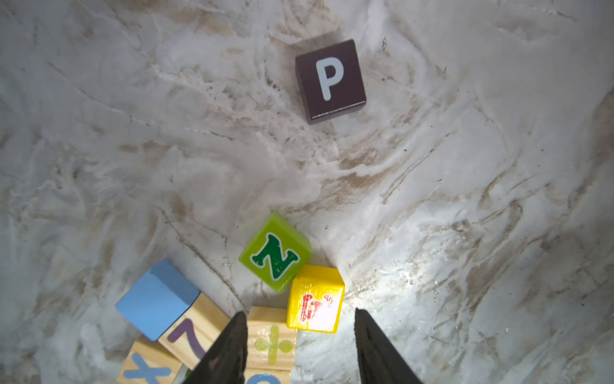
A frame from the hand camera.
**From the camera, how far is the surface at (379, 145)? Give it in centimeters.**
approx. 12.6 centimeters

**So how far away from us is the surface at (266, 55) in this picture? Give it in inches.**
approx. 4.6 inches

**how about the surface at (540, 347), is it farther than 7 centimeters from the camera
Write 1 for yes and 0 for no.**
1

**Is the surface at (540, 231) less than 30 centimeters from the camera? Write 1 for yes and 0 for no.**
1

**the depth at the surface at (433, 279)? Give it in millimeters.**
approx. 139 millimeters

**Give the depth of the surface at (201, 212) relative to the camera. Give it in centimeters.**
approx. 12.7 centimeters

